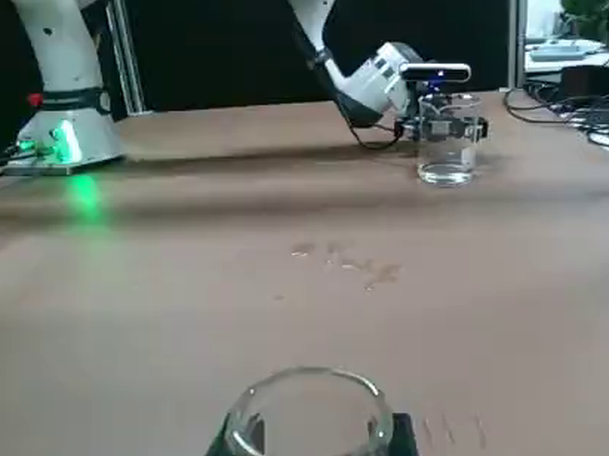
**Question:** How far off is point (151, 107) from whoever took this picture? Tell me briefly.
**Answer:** 72.9 in.

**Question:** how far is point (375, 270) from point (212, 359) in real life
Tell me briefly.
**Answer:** 8.1 in or so.

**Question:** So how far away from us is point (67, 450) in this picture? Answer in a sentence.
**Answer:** It's about 15.2 in away.

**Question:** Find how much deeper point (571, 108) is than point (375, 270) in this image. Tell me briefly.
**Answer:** Around 26.5 in deeper.

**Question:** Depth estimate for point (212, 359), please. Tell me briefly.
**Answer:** Maybe 18.6 in.

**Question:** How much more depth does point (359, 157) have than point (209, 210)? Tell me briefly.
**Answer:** Roughly 8.6 in.

